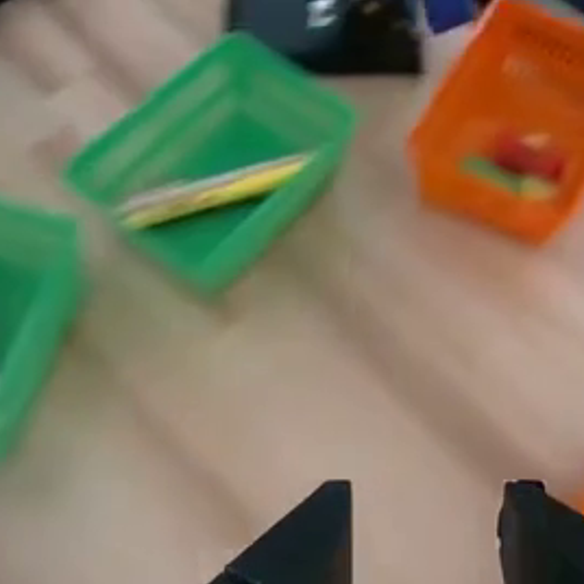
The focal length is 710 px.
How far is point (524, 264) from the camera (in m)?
0.466
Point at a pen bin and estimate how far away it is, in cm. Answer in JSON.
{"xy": [238, 112], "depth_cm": 49.4}
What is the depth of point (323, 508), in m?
0.094
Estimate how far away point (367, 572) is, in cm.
39.1
